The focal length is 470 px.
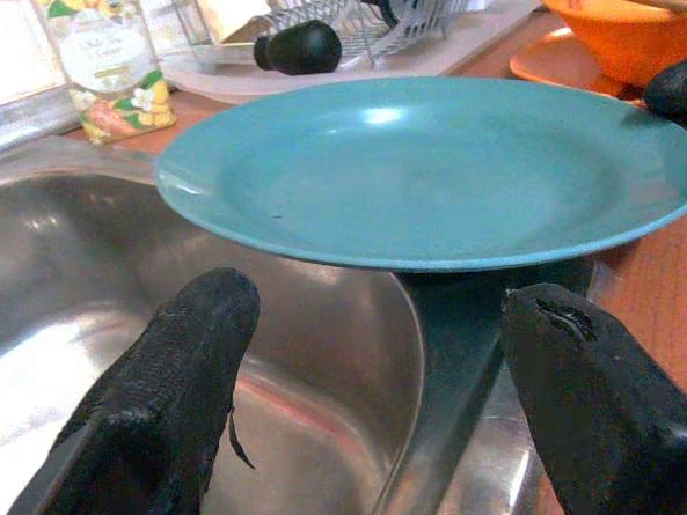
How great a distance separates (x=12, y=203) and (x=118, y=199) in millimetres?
85

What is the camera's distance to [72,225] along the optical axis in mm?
350

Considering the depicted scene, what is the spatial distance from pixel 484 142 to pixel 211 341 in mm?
234

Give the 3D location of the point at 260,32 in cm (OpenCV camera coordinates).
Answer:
(-8.7, -23.4, 48.4)

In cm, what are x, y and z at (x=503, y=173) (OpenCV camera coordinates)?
(8.1, -4.3, 23.8)

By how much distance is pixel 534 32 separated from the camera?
0.51 metres

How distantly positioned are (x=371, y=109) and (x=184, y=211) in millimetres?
181

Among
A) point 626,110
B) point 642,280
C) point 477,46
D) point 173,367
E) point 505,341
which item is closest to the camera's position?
point 173,367

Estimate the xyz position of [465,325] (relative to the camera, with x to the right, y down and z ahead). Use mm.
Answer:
(42, 24, 164)

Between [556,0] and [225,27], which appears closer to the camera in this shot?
[556,0]

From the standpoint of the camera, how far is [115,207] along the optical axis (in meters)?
0.33

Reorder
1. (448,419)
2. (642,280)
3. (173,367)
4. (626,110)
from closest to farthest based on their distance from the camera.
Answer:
(173,367)
(448,419)
(642,280)
(626,110)

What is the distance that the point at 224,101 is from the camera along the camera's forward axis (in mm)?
418

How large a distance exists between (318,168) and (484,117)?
0.355ft

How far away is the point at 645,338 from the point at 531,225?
6.1cm

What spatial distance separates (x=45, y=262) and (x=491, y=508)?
1.219ft

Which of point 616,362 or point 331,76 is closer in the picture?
point 616,362

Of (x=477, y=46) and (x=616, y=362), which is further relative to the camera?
(x=477, y=46)

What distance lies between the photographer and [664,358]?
0.487 ft

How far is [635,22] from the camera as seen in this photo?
0.28m

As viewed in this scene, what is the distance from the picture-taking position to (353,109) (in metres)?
0.30

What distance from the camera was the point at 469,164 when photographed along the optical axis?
24.9cm

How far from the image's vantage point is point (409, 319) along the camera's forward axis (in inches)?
6.94
